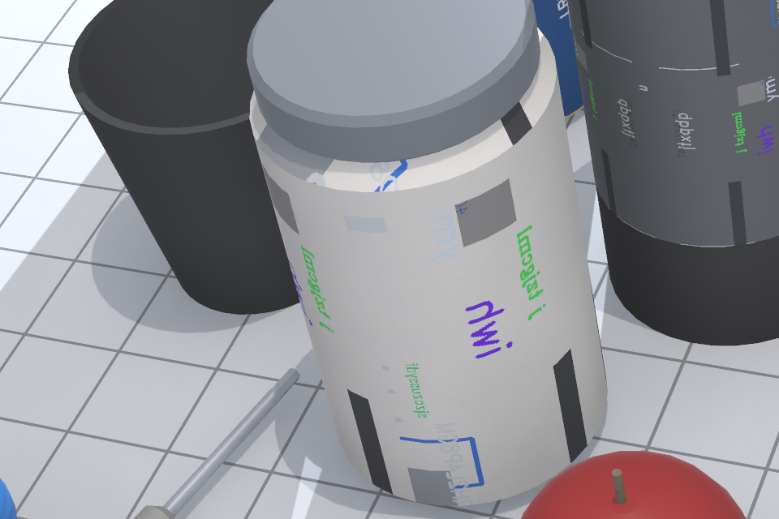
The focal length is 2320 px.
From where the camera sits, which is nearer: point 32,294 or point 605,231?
point 605,231

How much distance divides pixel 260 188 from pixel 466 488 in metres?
0.11

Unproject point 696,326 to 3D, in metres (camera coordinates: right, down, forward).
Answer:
(0.090, 0.020, 0.677)

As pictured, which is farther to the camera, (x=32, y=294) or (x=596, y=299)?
(x=32, y=294)

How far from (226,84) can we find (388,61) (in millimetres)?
178

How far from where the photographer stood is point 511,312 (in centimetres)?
60.1

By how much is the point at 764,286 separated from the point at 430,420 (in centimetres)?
11.1

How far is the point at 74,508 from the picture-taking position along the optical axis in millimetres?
678

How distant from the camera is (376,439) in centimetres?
63.7

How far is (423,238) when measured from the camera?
22.69 inches

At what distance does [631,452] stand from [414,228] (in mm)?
79

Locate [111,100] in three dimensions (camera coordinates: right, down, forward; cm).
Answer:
(-8.5, -4.9, 71.2)

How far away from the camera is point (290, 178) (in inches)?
22.77

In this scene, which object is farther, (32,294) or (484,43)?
(32,294)

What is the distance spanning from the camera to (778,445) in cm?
64.8

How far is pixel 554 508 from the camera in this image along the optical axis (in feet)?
1.88

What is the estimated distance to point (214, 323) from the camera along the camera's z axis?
72.5 cm
